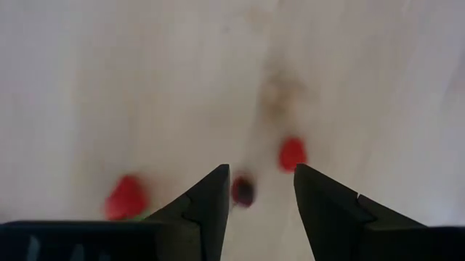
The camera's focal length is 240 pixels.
| nearest to tool tip (the strawberry vs the dark berry at pixel (243, 190)) | dark berry |
| the small red berry at pixel (292, 154) left or right of hand | right |
| jaw tips to the small red berry at pixel (292, 154) forward along the approach axis (mm) | 86 |
